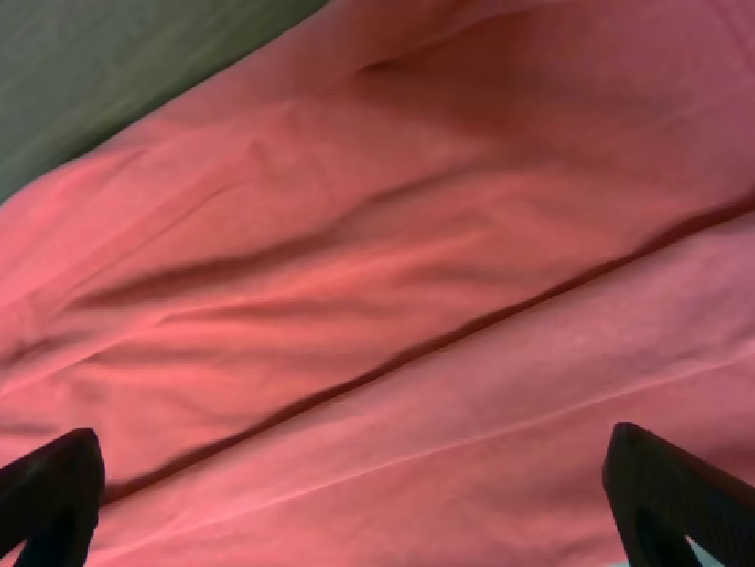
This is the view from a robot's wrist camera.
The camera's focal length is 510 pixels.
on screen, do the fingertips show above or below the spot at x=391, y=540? Above.
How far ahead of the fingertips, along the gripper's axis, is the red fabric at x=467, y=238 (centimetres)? 12.6
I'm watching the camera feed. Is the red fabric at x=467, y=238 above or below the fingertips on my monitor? Above.
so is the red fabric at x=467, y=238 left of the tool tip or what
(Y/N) N.
